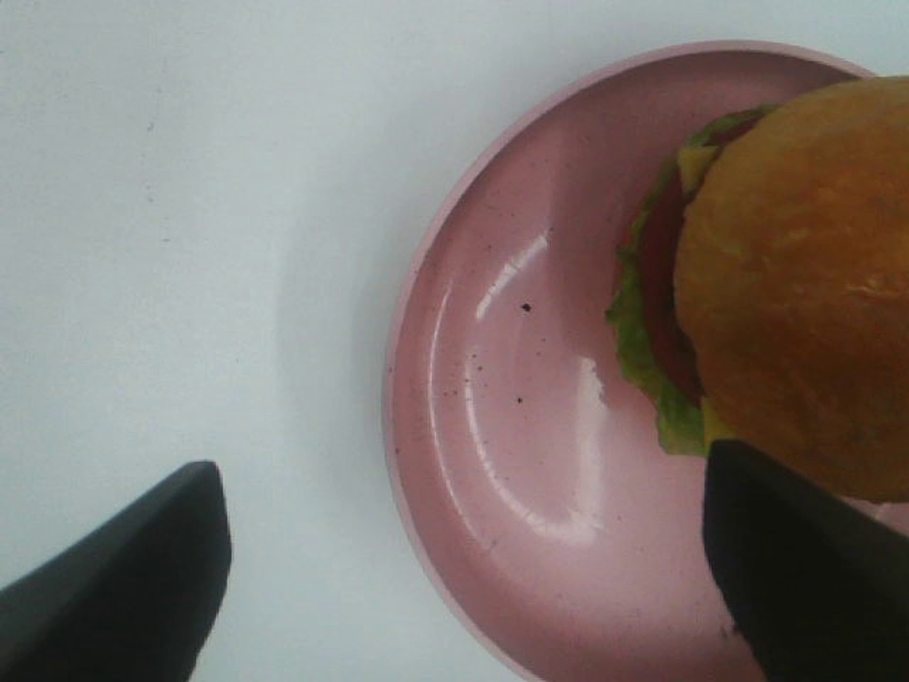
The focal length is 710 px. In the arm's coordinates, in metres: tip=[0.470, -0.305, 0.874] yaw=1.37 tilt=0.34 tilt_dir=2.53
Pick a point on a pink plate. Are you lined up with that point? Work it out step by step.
Pink plate: pixel (554, 524)
Where the gripper would land: (404, 405)
Gap right in the picture: about 0.049 m
Gap up in the picture: about -0.041 m
Picture right, in the arm's axes = (cos(yaw), sin(yaw)) = (cos(1.37), sin(1.37)) = (0.199, 0.980)
Picture up, in the arm's axes = (-sin(yaw), cos(yaw)) = (-0.980, 0.199)
Move = gap right * picture right + gap up * picture up = 0.049 * (0.199, 0.980) + (-0.041) * (-0.980, 0.199) = (0.050, 0.040) m
Goal = tip + move = (0.470, -0.305) + (0.050, 0.040) = (0.520, -0.265) m
Length of the move = sqrt(0.050^2 + 0.040^2) = 0.064 m
Lined up (within 0.02 m)? 0.064 >= 0.02, so no
